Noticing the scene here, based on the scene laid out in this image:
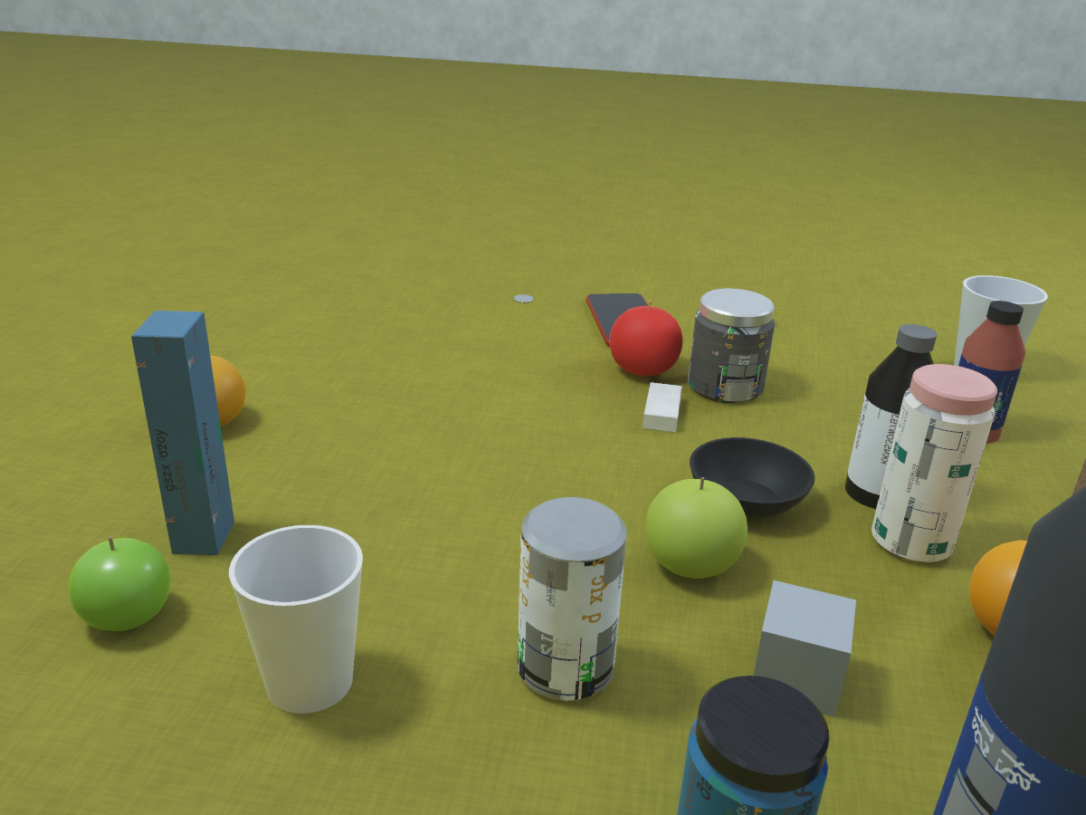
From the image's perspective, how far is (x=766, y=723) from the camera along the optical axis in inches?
16.56

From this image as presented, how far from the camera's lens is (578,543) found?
1.863 feet

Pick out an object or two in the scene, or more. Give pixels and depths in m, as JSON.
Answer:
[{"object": "can", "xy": [569, 597], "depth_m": 0.572}, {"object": "cube", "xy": [807, 642], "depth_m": 0.596}]

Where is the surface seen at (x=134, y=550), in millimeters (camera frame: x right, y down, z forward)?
(-282, 98, 649)

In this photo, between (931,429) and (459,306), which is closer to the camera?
(931,429)

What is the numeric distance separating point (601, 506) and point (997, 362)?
50.9 centimetres

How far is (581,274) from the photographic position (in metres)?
1.33

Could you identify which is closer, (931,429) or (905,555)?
(931,429)

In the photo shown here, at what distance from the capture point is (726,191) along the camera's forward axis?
1.75m

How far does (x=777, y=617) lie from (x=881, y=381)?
10.66 inches

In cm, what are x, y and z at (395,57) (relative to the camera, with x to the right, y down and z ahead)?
(-47.9, -114.0, 306.2)

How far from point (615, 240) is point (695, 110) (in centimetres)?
113.7

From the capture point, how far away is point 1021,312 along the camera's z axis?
893mm

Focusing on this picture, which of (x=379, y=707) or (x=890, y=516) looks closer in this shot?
(x=379, y=707)

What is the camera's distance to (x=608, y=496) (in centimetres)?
83.4

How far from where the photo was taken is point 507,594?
712 millimetres

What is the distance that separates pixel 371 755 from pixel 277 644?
0.09m

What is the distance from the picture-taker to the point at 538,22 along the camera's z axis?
116.18 inches
